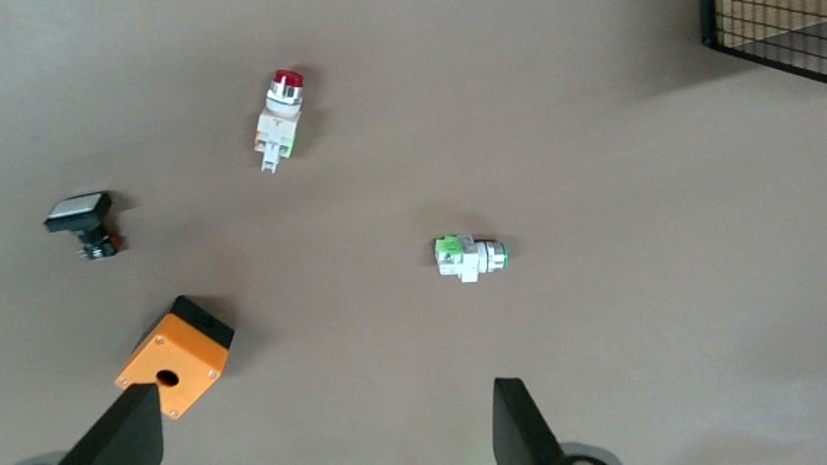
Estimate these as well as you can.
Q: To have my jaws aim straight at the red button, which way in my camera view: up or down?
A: Up
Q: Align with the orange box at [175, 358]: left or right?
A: Left
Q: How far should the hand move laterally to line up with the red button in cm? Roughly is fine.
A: 6 cm to the left
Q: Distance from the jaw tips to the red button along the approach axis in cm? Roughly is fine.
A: 31 cm
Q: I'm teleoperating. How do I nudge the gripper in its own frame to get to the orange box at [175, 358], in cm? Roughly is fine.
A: 17 cm to the left, 13 cm down and 34 cm forward
